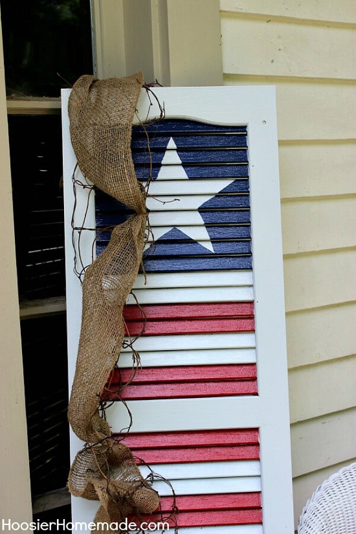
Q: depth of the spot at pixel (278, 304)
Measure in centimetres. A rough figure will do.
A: About 160 centimetres
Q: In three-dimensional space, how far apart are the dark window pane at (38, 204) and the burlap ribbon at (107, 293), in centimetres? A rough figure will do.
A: About 35 centimetres
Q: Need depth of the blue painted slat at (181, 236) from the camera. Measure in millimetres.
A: About 1576 millimetres
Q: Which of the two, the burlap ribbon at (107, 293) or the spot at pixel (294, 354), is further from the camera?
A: The spot at pixel (294, 354)
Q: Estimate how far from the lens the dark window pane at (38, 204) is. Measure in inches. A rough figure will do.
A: About 66 inches
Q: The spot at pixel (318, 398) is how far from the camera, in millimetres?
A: About 1887 millimetres
